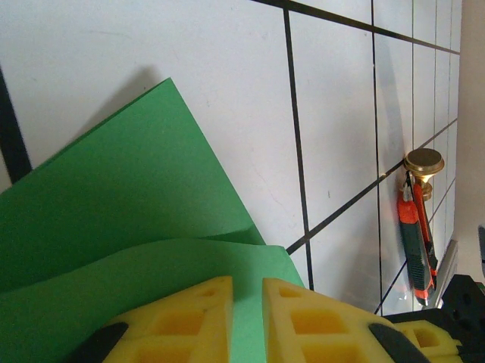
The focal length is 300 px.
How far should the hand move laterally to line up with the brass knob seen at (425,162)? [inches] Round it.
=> 6 inches right
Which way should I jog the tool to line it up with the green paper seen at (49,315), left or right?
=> Left
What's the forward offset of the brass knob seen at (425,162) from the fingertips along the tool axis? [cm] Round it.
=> About 16 centimetres
